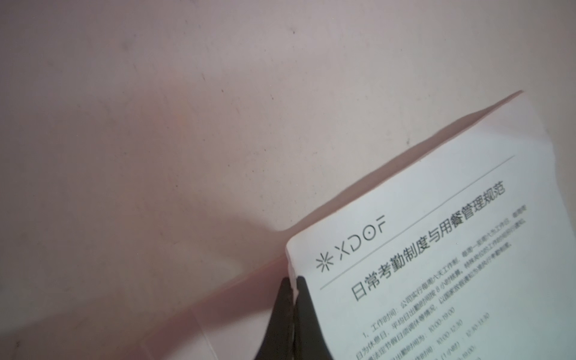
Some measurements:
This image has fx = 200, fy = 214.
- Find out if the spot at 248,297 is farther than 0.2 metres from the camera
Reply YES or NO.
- NO
